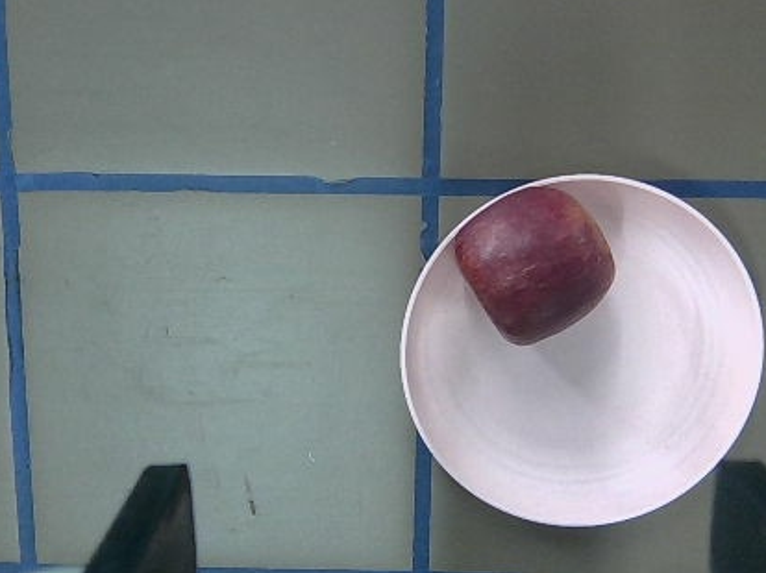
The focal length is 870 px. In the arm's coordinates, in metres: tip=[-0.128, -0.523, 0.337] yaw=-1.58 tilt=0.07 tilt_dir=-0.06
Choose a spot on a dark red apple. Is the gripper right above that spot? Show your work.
Dark red apple: pixel (531, 256)
Going straight down, the gripper lands at: (422, 270)
Error right in the image ≈ 0.052 m
Error up in the image ≈ 0.012 m
Image right, in the arm's axes = (cos(yaw), sin(yaw)) = (cos(-1.58), sin(-1.58)) = (-0.009, -1.000)
Image up, in the arm's axes = (-sin(yaw), cos(yaw)) = (1.000, -0.009)
Move = error right * image right + error up * image up = 0.052 * (-0.009, -1.000) + 0.012 * (1.000, -0.009) = (0.012, -0.052) m
Goal = tip + move = (-0.128, -0.523) + (0.012, -0.052) = (-0.116, -0.575) m
Length of the move = sqrt(0.012^2 + (-0.052)^2) = 0.053 m
Lined up (within 0.02 m)? 0.053 >= 0.02, so no
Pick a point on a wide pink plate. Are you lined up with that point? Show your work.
Wide pink plate: pixel (589, 426)
Going straight down, the gripper lands at: (422, 270)
Error right in the image ≈ 0.097 m
Error up in the image ≈ -0.095 m
Image right, in the arm's axes = (cos(yaw), sin(yaw)) = (cos(-1.58), sin(-1.58)) = (-0.009, -1.000)
Image up, in the arm's axes = (-sin(yaw), cos(yaw)) = (1.000, -0.009)
Move = error right * image right + error up * image up = 0.097 * (-0.009, -1.000) + (-0.095) * (1.000, -0.009) = (-0.096, -0.096) m
Goal = tip + move = (-0.128, -0.523) + (-0.096, -0.096) = (-0.224, -0.619) m
Length of the move = sqrt((-0.096)^2 + (-0.096)^2) = 0.136 m
Lined up (within 0.02 m)? 0.136 >= 0.02, so no
